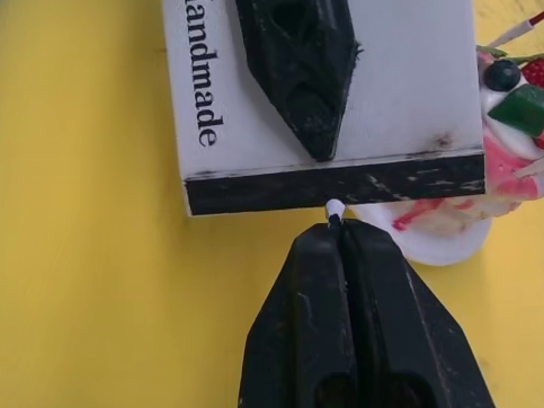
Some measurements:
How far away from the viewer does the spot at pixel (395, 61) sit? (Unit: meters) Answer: That's 0.11 m.
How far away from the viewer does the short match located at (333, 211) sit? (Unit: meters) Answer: That's 0.11 m.
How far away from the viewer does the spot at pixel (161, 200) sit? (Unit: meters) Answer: That's 0.18 m.
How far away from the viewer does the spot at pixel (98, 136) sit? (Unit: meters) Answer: That's 0.18 m.
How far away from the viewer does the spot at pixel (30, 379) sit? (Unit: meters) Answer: That's 0.14 m.
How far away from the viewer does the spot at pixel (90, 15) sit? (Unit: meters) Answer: That's 0.19 m.
